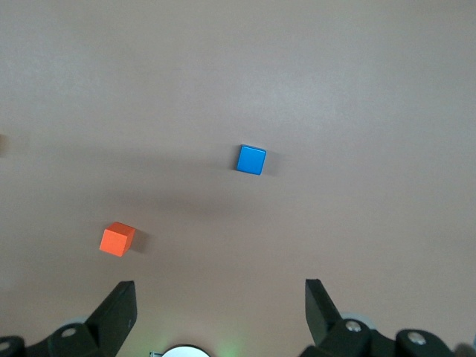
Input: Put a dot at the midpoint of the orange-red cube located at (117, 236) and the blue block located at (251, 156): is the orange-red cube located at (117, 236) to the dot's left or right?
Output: Left.
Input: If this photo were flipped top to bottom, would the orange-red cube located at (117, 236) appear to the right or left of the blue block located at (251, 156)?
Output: Left.
